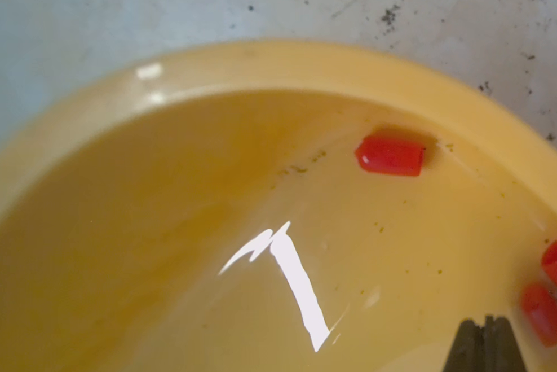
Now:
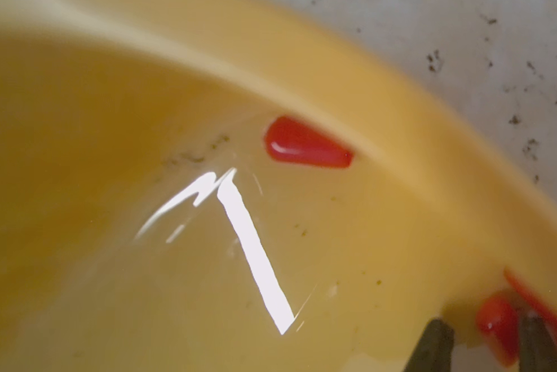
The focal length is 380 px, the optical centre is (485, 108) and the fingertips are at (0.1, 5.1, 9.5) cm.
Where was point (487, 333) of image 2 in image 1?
[533, 316]
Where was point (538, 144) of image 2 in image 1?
out of view
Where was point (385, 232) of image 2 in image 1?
[444, 231]
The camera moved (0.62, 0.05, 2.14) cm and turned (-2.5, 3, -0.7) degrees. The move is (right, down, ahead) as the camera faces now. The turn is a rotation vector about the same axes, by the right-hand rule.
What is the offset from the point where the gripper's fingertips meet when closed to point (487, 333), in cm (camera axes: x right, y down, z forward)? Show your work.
Same point in image 1: (533, 316)
Lens distortion: small
Corrected for the turn = (533, 316) rotated by (2.5, -3, 0.7) degrees = (510, 294)
Disparity in y = 294 - 333 = -39 px
Pixels from centre = 294 - 108 = 186 px
Depth = (focal length * move down - pixels from centre * move ahead) / disparity = (380 * 0.05 - 186 * 2.14) / (-39) = (19 - 398.04) / (-39) = -379.04 / (-39) = 9.7 cm
Right of the camera ≈ 0.0 cm
Down from the camera ≈ 5.3 cm
Offset = (right, down, depth) - fingertips = (0.0, 5.3, 9.7) - (0.1, 5.1, 9.5) = (-0.1, 0.2, 0.2) cm
Is that point where the fingertips would close? yes
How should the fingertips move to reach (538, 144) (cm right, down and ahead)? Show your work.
Same point in image 1: out of view, so can't triangulate
Depth by eye ≈ 9.6 cm
Right of the camera = (x - centre x) * depth / focal length = (538 - 485) * 9.6 / 380 = 1.3 cm
Down from the camera = (y - centre y) * depth / focal length = (144 - 108) * 9.6 / 380 = 0.9 cm
Offset = (right, down, depth) - fingertips = (1.3, 0.9, 9.6) - (0.1, 5.1, 9.5) = (1.2, -4.2, 0.1) cm
Is that point where the fingertips would close? no
